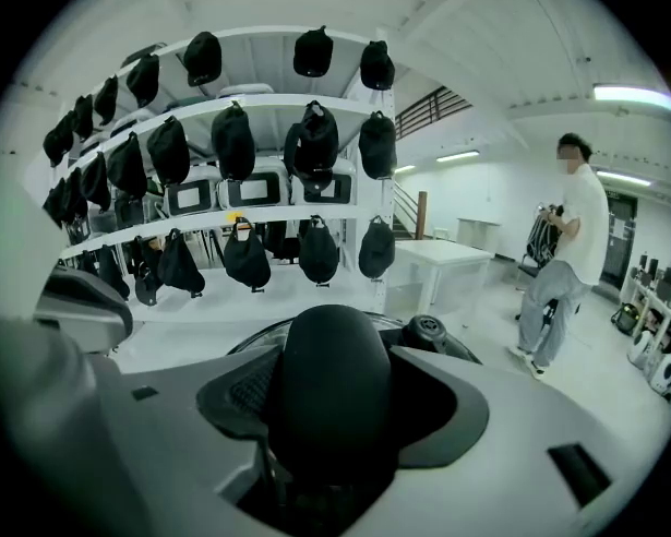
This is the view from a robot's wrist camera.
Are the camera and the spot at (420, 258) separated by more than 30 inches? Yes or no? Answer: yes
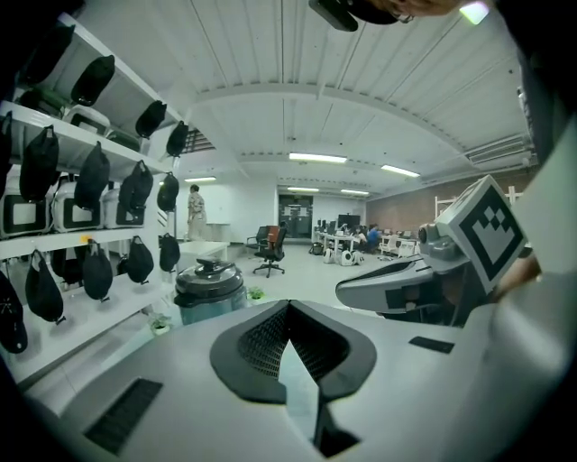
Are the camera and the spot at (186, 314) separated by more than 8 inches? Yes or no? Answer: yes
